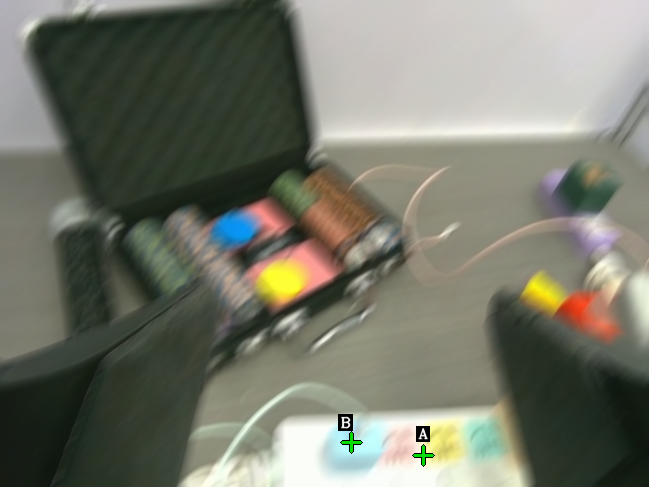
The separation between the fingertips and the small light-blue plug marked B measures 24cm.
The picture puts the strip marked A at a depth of 39cm.
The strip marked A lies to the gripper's right.
